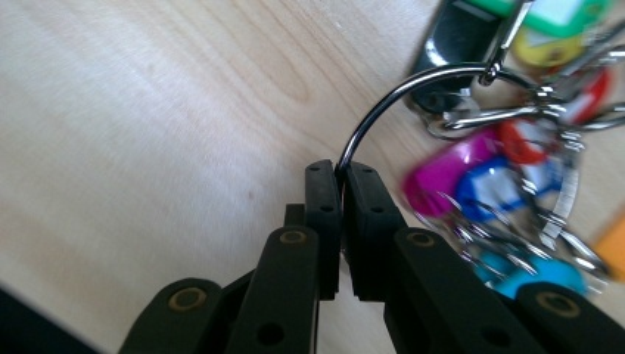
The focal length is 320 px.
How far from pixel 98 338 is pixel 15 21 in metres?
0.124

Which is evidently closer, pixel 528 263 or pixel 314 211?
pixel 314 211

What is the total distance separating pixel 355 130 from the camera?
0.116 metres

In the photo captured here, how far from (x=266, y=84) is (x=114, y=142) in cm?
6.0

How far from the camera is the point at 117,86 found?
0.112m

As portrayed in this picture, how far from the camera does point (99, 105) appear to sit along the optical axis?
0.113 m

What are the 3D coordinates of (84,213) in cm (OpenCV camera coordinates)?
(-8.7, 1.4, 12.2)

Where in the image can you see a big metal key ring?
(401,89)

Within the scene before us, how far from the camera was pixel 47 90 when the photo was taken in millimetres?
112

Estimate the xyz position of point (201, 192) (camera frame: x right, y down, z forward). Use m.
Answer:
(-0.042, 0.006, 0.122)

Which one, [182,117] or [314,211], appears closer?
[314,211]

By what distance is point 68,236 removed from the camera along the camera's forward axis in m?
0.124

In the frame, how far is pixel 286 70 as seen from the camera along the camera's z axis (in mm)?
112

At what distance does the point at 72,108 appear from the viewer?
113mm

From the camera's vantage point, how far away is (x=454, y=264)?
0.206 feet

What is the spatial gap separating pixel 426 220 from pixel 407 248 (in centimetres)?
6.2
